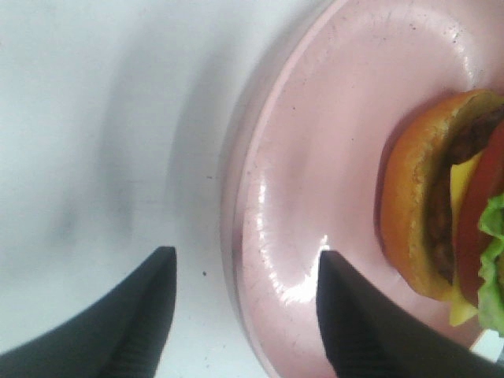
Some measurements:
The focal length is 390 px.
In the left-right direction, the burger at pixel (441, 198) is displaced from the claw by 7.2 cm to the right.
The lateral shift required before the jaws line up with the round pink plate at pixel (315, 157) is 2.2 cm to the right.
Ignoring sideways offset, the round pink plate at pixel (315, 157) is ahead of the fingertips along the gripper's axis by 5.8 cm.
